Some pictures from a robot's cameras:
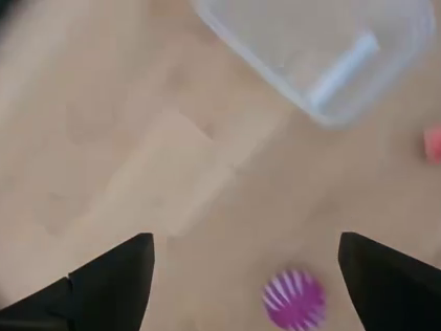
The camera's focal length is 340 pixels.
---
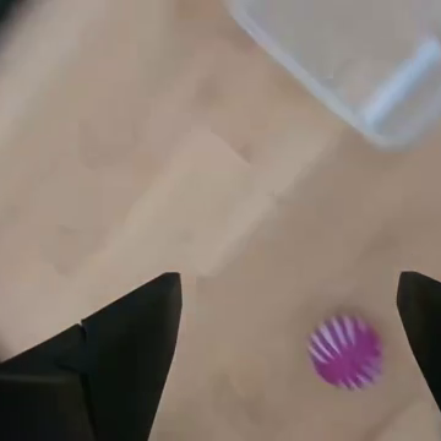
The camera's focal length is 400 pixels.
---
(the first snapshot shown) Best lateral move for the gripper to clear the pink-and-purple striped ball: left.
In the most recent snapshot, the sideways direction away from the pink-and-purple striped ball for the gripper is left.
